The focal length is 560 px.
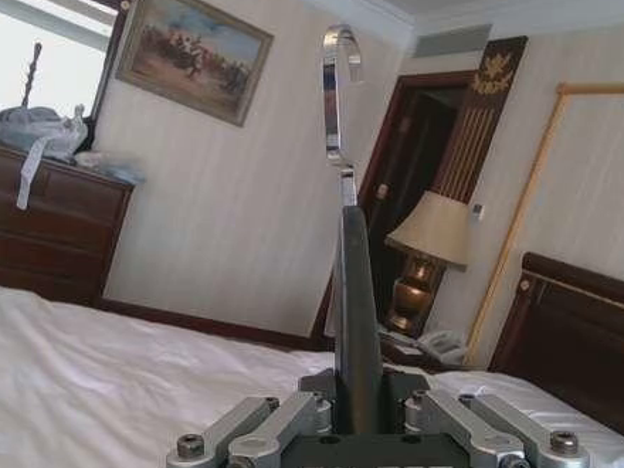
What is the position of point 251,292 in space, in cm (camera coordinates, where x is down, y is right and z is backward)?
(41.7, -42.0, -392.9)

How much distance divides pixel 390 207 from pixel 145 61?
6.065 ft

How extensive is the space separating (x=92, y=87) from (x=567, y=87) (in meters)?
2.533

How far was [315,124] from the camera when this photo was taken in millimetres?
3858

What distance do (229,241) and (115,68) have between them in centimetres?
126.2

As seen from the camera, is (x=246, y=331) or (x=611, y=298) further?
(x=246, y=331)

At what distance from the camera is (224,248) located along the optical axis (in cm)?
378.5

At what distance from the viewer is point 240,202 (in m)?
3.765

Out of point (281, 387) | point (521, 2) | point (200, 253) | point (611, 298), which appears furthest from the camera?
point (200, 253)

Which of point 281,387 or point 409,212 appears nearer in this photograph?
point 281,387

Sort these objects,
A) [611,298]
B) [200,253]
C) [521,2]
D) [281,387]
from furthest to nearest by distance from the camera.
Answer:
[200,253] > [521,2] > [611,298] > [281,387]

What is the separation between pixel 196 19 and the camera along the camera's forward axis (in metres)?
3.413

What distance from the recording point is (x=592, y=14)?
8.596 ft

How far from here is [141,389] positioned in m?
1.228

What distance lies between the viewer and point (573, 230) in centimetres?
239.7

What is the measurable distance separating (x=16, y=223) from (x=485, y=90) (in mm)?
2581

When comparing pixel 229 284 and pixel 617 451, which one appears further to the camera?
pixel 229 284

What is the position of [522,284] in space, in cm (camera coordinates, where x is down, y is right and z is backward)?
(22.7, 94.7, -246.9)

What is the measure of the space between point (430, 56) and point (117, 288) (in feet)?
8.325

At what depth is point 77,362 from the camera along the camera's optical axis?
1266 millimetres

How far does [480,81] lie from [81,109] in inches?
89.27

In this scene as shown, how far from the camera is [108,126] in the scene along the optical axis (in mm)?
3349

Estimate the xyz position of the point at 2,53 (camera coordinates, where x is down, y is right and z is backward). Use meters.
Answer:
(-0.954, -1.637, -3.026)
